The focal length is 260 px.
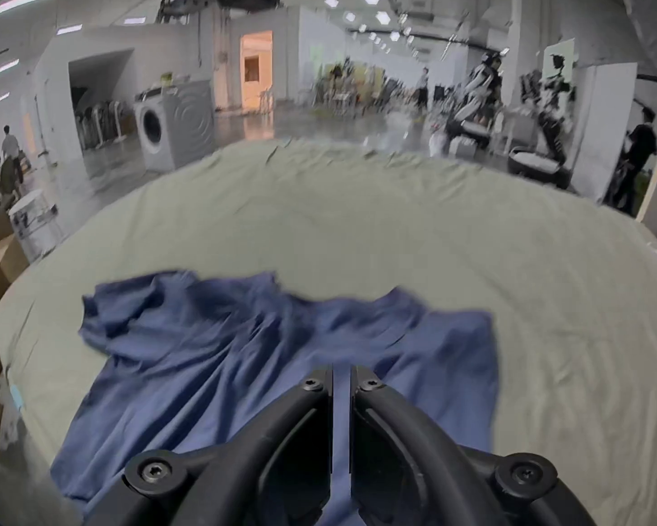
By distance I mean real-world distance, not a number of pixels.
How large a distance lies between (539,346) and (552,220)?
0.474 metres

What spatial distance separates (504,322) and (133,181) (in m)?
2.870

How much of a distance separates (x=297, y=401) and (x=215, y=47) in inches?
317.07

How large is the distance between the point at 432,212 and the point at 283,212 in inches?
11.57

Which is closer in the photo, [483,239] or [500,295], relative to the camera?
[500,295]

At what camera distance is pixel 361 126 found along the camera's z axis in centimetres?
400.7

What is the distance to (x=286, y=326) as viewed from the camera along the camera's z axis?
0.814ft

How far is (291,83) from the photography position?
5.647 metres

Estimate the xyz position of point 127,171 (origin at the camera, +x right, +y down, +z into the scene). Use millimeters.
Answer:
(-2333, -1026, 2258)

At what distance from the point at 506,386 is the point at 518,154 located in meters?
2.872

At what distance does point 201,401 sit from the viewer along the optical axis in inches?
7.43

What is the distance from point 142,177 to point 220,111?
511.6 centimetres

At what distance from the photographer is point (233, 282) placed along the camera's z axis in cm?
28.2

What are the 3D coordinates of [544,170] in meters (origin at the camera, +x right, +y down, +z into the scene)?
(2.106, -0.898, 1.812)

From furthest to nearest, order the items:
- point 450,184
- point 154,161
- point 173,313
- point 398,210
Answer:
point 154,161
point 450,184
point 398,210
point 173,313

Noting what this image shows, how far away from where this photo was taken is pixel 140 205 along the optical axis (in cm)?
51.5

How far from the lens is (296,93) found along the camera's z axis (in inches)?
227.85

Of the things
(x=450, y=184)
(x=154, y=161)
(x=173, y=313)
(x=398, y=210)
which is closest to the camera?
(x=173, y=313)

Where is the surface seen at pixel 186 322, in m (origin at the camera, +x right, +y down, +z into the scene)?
(-0.156, 0.065, 0.250)

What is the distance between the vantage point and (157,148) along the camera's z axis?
1.883m

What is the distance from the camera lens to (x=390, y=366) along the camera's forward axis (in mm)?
220

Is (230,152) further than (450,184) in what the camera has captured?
Yes

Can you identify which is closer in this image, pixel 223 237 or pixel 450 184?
pixel 223 237
